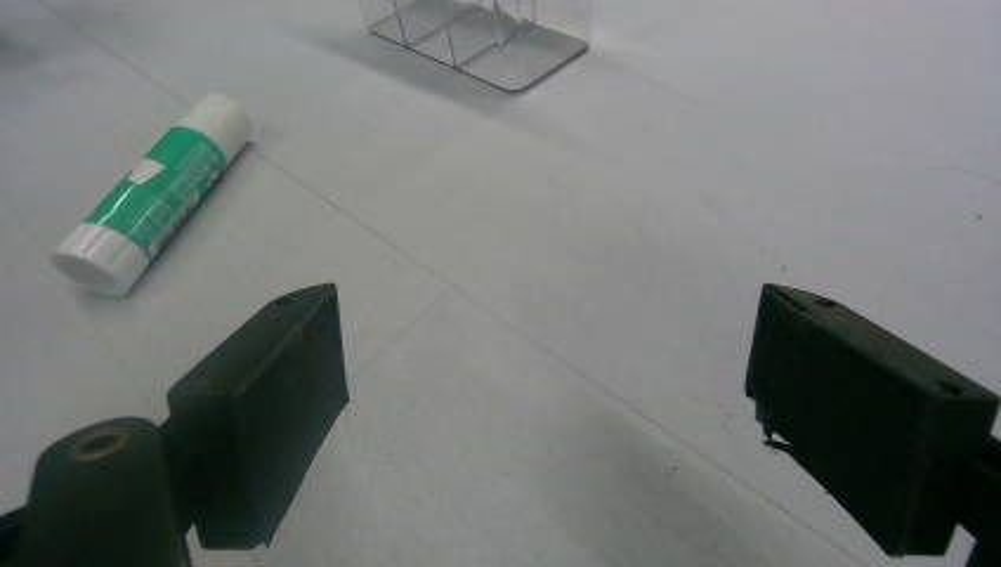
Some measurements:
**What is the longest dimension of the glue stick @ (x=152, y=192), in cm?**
9.7 cm

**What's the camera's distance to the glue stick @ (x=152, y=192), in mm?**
193 mm

